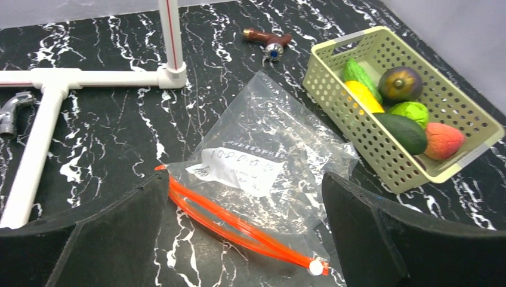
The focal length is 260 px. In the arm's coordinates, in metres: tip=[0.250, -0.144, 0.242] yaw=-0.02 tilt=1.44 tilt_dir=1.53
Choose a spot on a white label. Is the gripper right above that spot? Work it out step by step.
White label: at (233, 167)
Going straight down, the gripper lands at: (220, 250)
Error right in the image ≈ 0.005 m
Error up in the image ≈ 0.079 m
Image right, in the arm's axes = (cos(yaw), sin(yaw)) = (cos(-0.02), sin(-0.02)) = (1.000, -0.020)
Image up, in the arm's axes = (-sin(yaw), cos(yaw)) = (0.020, 1.000)
Move = error right · image right + error up · image up = 0.005 · (1.000, -0.020) + 0.079 · (0.020, 1.000) = (0.007, 0.079) m
Target = tip + move = (0.250, -0.144) + (0.007, 0.079) = (0.257, -0.065) m
Distance to move = √(0.007² + 0.079²) = 0.079 m
Lined up (within 0.02 m)? 0.079 ≥ 0.02, so no
